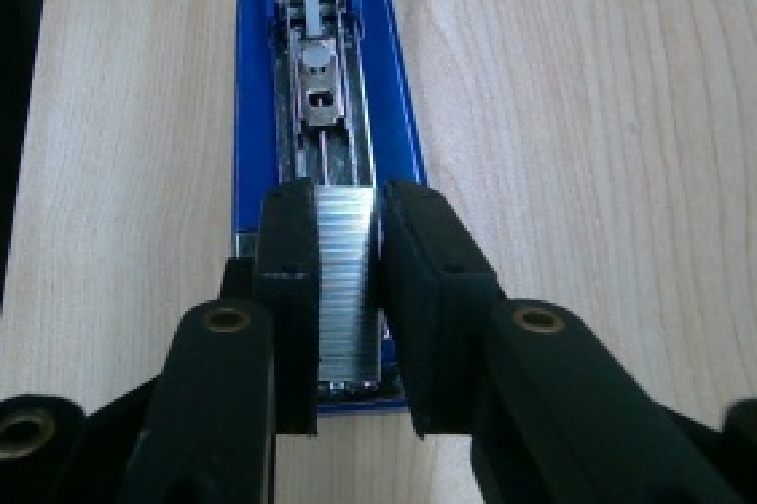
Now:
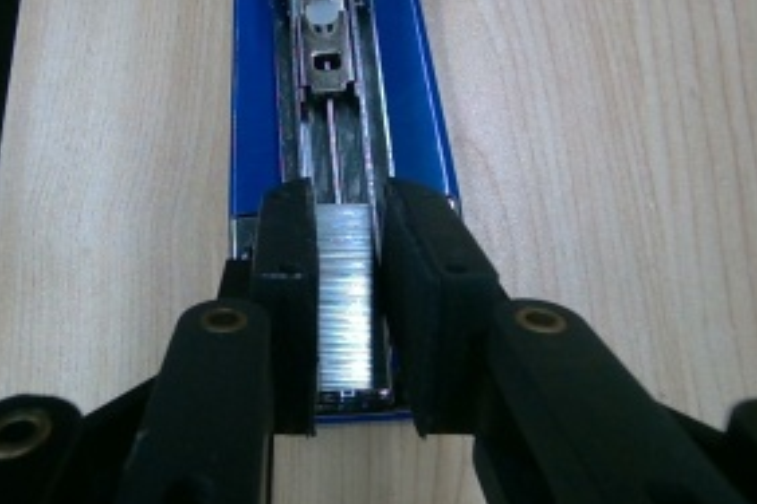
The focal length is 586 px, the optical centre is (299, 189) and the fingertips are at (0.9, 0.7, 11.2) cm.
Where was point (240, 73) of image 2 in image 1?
[241, 104]
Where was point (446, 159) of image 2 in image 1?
[422, 183]
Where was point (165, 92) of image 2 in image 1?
[172, 118]
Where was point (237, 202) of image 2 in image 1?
[239, 218]
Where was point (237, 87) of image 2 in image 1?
[239, 116]
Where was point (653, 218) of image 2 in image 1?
[598, 235]
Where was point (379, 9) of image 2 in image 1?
[365, 51]
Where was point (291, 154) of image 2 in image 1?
[288, 176]
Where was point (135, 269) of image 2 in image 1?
[145, 278]
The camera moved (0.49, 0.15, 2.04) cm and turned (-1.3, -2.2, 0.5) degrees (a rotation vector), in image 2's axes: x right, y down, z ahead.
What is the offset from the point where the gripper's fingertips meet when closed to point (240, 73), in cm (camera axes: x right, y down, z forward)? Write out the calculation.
In image 1: (241, 104)
Lens distortion: small
Without the rotation = (241, 104) rotated by (1.3, 2.2, -0.5) degrees = (263, 91)
Shift in x = 263 - 240 = 23 px
Pixels from centre = 263 - 299 = -36 px
Depth = (focal length × move right - pixels from centre × move ahead) / shift = (586 × 0.49 - (-36) × 2.04) / 23 = (287.14 - (-73.44)) / 23 = 360.58 / 23 = 15.7 cm
Right of the camera = (x - centre x) × depth / focal length = (240 - 299) × 15.7 / 586 = -1.6 cm
Down from the camera = (y - centre y) × depth / focal length = (73 - 189) × 15.7 / 586 = -3.1 cm
Offset = (right, down, depth) - fingertips = (-1.6, -3.1, 15.7) - (0.9, 0.7, 11.2) = (-2.5, -3.8, 4.5) cm
Between the fingers? no
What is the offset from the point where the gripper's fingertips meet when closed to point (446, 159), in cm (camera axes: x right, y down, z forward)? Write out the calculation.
In image 1: (422, 183)
Lens distortion: small
Without the rotation = (422, 183) rotated by (1.3, 2.2, -0.5) degrees = (446, 168)
Shift in y = 168 - 159 = 9 px, too small to triangulate
Depth ≈ 14.3 cm
Right of the camera = (x - centre x) × depth / focal length = (446 - 299) × 14.3 / 586 = 3.6 cm
Down from the camera = (y - centre y) × depth / focal length = (159 - 189) × 14.3 / 586 = -0.7 cm
Offset = (right, down, depth) - fingertips = (3.6, -0.7, 14.3) - (0.9, 0.7, 11.2) = (2.7, -1.4, 3.1) cm
Between the fingers? no
